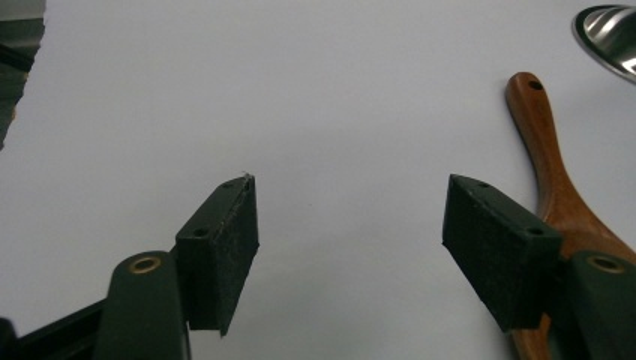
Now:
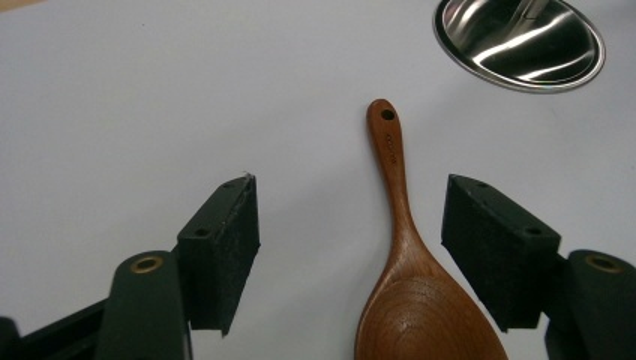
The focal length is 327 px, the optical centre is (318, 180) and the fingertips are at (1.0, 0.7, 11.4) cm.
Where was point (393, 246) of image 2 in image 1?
[549, 198]
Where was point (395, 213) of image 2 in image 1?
[549, 170]
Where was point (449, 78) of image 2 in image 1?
[591, 75]
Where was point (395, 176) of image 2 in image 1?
[548, 136]
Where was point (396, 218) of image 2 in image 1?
[551, 174]
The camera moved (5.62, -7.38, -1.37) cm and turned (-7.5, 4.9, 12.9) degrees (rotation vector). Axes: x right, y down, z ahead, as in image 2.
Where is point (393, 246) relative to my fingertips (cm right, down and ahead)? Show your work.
Match in image 1: (549, 198)
Lens distortion: small
Without the rotation = (549, 198) rotated by (7.5, -4.9, -12.9) degrees = (505, 109)
Disparity in y = 109 - 246 = -137 px
Pixels from centre = 109 - 180 = -71 px
Depth = (focal length * move down - pixels from centre * move ahead) / disparity = (327 * (-7.38) - (-71) * (-1.37)) / (-137) = (-2413.26 - 97.27) / (-137) = -2510.53 / (-137) = 18.3 cm
Right of the camera = (x - centre x) * depth / focal length = (393 - 318) * 18.3 / 327 = 4.2 cm
Down from the camera = (y - centre y) * depth / focal length = (246 - 180) * 18.3 / 327 = 3.7 cm
Offset = (right, down, depth) - fingertips = (4.2, 3.7, 18.3) - (1.0, 0.7, 11.4) = (3.2, 3.0, 6.9) cm
Between the fingers? no
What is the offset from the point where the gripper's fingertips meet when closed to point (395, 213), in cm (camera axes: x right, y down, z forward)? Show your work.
Match in image 1: (549, 170)
Lens distortion: small
Without the rotation = (549, 170) rotated by (7.5, -4.9, -12.9) degrees = (502, 82)
Disparity in y = 82 - 213 = -131 px
Pixels from centre = 82 - 180 = -98 px
Depth = (focal length * move down - pixels from centre * move ahead) / disparity = (327 * (-7.38) - (-98) * (-1.37)) / (-131) = (-2413.26 - 134.26) / (-131) = -2547.52 / (-131) = 19.4 cm
Right of the camera = (x - centre x) * depth / focal length = (395 - 318) * 19.4 / 327 = 4.6 cm
Down from the camera = (y - centre y) * depth / focal length = (213 - 180) * 19.4 / 327 = 2.0 cm
Offset = (right, down, depth) - fingertips = (4.6, 2.0, 19.4) - (1.0, 0.7, 11.4) = (3.6, 1.3, 8.0) cm
Between the fingers? no
